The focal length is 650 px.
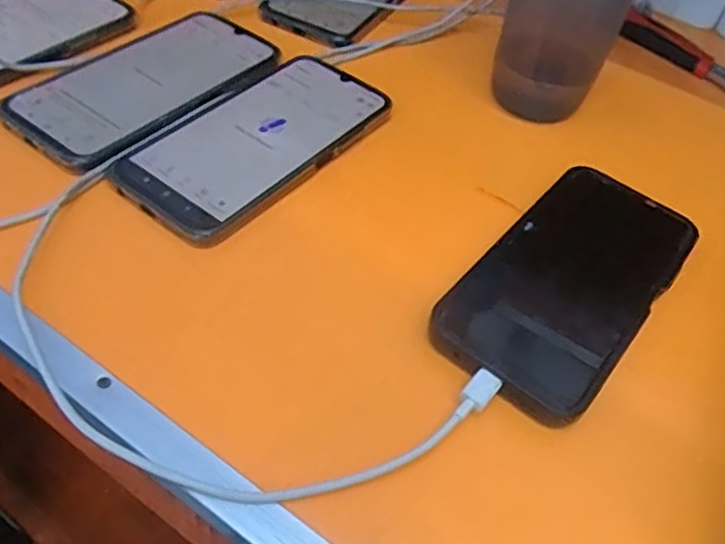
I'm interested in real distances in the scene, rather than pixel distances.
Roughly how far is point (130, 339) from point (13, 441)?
0.735 meters

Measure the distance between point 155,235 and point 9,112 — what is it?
0.400 ft

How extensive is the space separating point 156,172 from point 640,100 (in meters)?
0.338

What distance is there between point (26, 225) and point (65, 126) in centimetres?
7.0

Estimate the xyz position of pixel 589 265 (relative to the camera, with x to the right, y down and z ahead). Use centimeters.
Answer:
(11.7, -0.4, 33.5)

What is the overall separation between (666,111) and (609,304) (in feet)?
0.706

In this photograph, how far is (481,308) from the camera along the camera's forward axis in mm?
310

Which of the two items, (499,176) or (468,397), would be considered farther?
(499,176)

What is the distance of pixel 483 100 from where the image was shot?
1.443 feet

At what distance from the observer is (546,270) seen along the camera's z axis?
0.331 metres

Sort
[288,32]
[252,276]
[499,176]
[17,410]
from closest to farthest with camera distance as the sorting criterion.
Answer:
[252,276] < [499,176] < [288,32] < [17,410]

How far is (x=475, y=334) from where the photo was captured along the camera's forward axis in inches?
11.79

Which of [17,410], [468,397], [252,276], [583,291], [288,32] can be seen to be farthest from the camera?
[17,410]

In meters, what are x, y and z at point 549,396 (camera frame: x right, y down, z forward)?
(0.082, 0.055, 0.287)

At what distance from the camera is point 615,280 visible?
329 millimetres

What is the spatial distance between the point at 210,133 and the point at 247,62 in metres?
0.078

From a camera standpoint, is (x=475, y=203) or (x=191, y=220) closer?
(x=191, y=220)

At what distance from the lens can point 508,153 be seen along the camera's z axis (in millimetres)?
411

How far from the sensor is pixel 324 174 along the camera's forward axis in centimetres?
37.9

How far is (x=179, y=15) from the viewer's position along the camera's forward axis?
1.551 ft

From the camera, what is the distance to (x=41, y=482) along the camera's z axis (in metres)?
0.955

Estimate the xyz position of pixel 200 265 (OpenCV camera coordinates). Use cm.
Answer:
(-8.8, -0.3, 35.3)

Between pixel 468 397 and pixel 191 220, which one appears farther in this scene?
pixel 191 220
